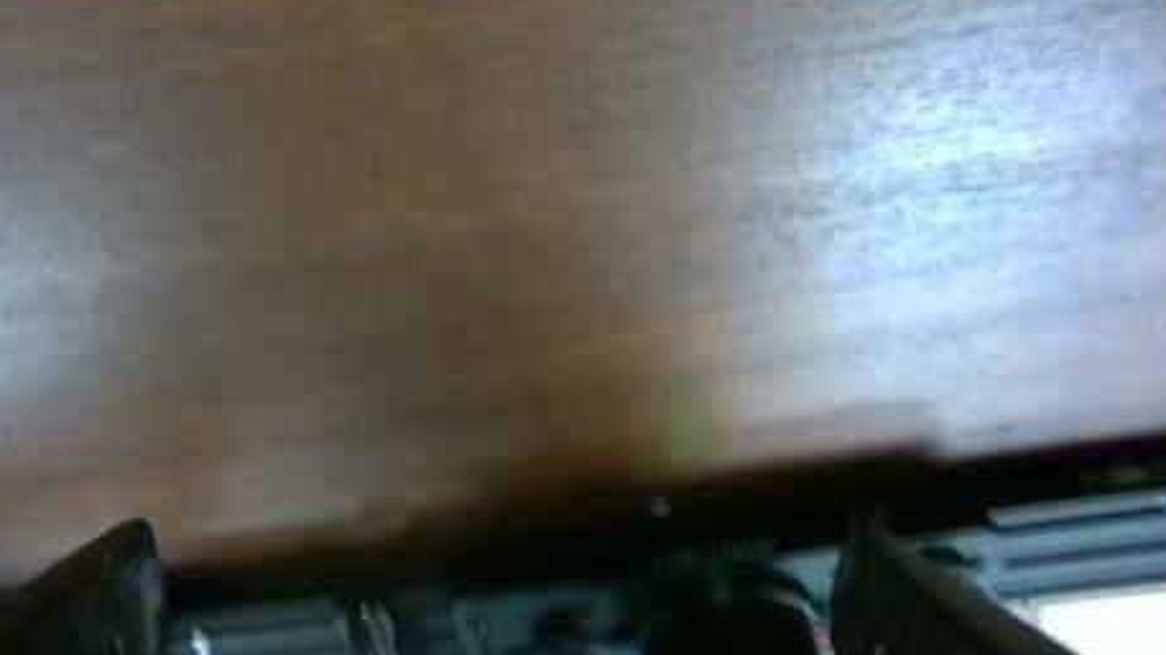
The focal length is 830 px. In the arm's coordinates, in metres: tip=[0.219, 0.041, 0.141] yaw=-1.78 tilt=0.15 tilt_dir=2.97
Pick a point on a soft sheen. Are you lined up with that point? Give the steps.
Soft sheen: at (968, 108)
Spot straight below the gripper: (500, 82)
Error right in the image ≈ 0.129 m
Error up in the image ≈ -0.006 m
Image right, in the arm's axes = (cos(yaw), sin(yaw)) = (cos(-1.78), sin(-1.78)) = (-0.208, -0.978)
Image up, in the arm's axes = (-sin(yaw), cos(yaw)) = (0.978, -0.208)
Move = error right * image right + error up * image up = 0.129 * (-0.208, -0.978) + (-0.006) * (0.978, -0.208) = (-0.033, -0.125) m
New position = tip + move = (0.219, 0.041) + (-0.033, -0.125) = (0.186, -0.084) m
Distance to move = sqrt((-0.033)^2 + (-0.125)^2) = 0.129 m
Lined up (within 0.02 m)? 0.129 >= 0.02, so no
